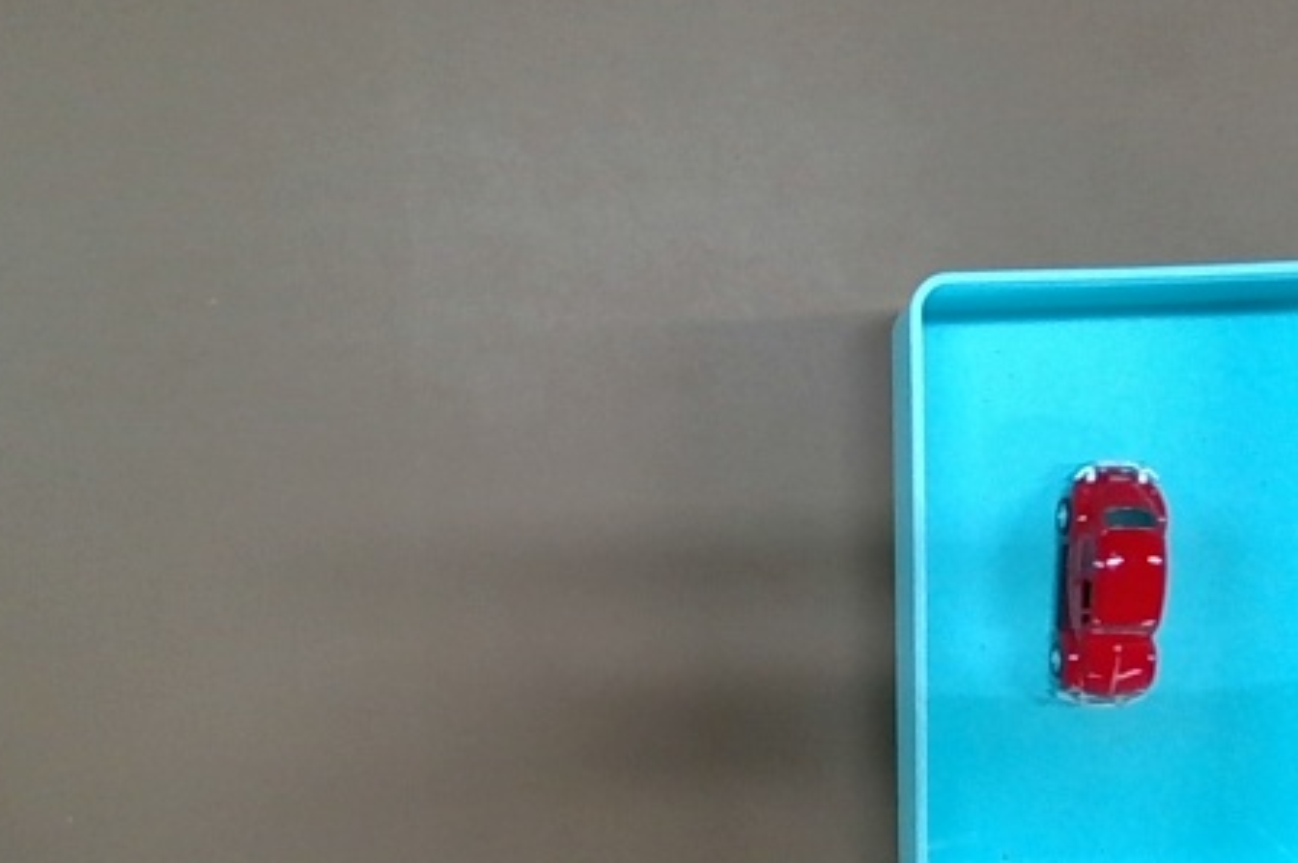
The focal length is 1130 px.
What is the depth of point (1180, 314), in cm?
52.5
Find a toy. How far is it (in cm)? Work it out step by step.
Pixel: (1114, 511)
Edge pixels: (1107, 702), (1113, 465)
Apparent size = sqrt((1113 - 1107)^2 + (702 - 465)^2) = 237 px
True size: about 11.1 cm
Distance = focal length * true size / apparent size = 1130 * 11.1 / 237 = 52.9 cm
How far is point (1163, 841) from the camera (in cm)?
56.3
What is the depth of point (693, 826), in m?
0.564
